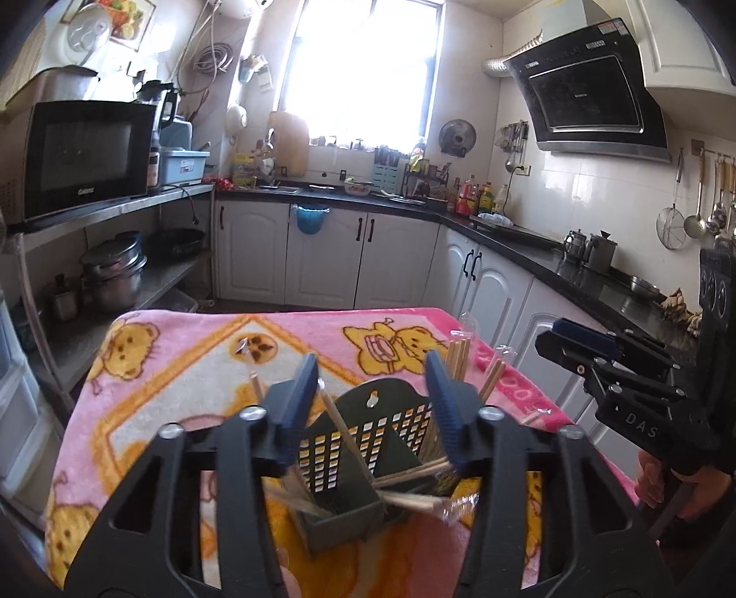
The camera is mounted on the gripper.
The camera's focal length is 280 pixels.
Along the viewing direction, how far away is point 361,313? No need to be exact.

66 cm

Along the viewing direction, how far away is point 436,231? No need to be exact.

153 cm

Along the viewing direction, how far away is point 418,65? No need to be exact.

167 cm

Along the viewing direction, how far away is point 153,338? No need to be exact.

42 cm

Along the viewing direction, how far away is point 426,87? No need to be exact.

174 cm

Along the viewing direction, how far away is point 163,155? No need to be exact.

79 cm

